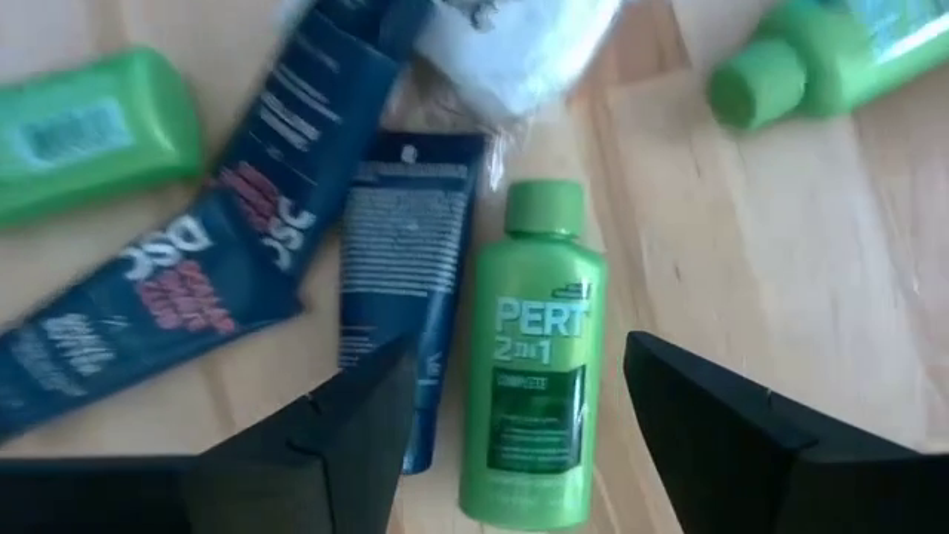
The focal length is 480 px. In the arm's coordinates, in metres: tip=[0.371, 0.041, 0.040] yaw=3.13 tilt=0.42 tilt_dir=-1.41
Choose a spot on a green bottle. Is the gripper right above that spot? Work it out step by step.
Green bottle: at (537, 349)
Spot straight below the gripper: (529, 340)
Gap right in the image ≈ 0.002 m
Gap up in the image ≈ -0.003 m
Image right, in the arm's axes = (cos(yaw), sin(yaw)) = (cos(3.13), sin(3.13)) = (-1.000, 0.012)
Image up, in the arm's axes = (-sin(yaw), cos(yaw)) = (-0.012, -1.000)
Move = gap right × image right + gap up × image up = 0.002 × (-1.000, 0.012) + (-0.003) × (-0.012, -1.000) = (-0.002, 0.003) m
Goal = tip + move = (0.371, 0.041) + (-0.002, 0.003) = (0.369, 0.044) m
Length of the move = √((-0.002)² + 0.003²) = 0.004 m
Lined up (within 0.02 m)? 0.004 < 0.02, so yes
